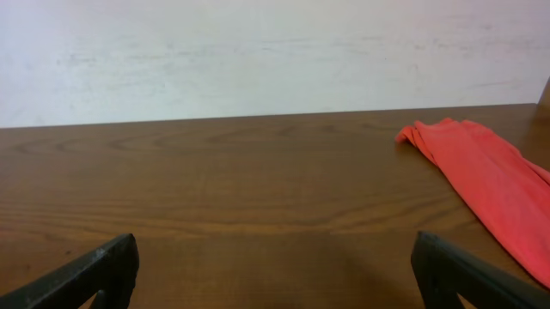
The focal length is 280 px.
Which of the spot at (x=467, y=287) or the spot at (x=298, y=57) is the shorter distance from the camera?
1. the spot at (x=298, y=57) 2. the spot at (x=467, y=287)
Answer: 2.
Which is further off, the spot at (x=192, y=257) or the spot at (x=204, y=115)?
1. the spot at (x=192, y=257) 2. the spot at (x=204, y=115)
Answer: 2.
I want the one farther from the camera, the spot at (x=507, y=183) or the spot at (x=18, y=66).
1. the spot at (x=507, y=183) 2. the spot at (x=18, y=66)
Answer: 2.
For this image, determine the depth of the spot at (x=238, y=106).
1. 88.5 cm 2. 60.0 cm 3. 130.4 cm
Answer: 2.
